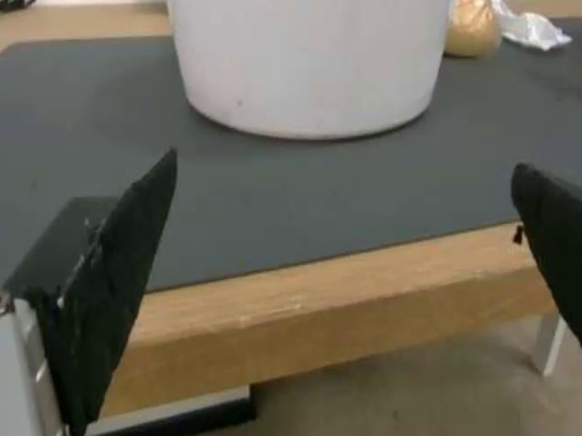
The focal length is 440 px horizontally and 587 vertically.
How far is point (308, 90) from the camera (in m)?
0.264
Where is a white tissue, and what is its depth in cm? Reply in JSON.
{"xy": [532, 30], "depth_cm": 52.1}
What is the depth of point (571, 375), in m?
1.242
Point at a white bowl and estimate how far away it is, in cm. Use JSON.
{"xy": [310, 29], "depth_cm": 24.7}
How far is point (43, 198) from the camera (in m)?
0.228
